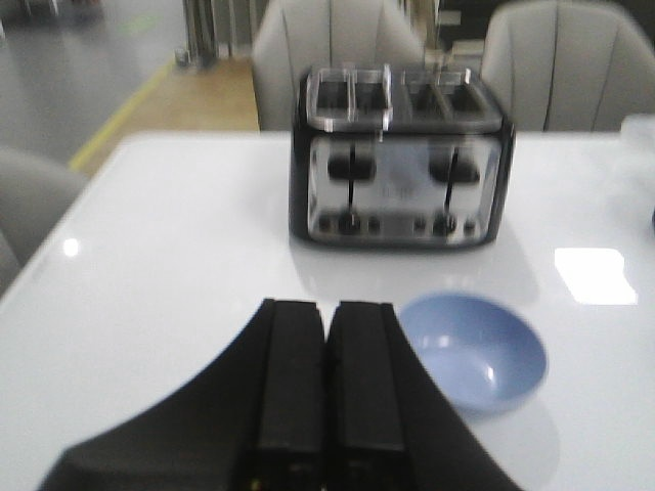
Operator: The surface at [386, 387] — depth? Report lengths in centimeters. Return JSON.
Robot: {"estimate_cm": 8.3}
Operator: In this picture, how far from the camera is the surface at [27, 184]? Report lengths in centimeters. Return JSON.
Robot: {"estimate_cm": 72.2}
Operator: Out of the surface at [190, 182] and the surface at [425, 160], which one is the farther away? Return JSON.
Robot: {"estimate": "surface at [190, 182]"}
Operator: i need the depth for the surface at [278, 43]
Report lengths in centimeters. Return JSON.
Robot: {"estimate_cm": 141.6}
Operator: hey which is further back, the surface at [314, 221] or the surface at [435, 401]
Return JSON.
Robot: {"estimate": "surface at [314, 221]"}
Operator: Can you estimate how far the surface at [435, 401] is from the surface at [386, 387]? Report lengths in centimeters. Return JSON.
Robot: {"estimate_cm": 0.8}
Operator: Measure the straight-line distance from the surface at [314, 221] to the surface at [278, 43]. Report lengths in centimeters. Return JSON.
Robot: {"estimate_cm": 95.2}
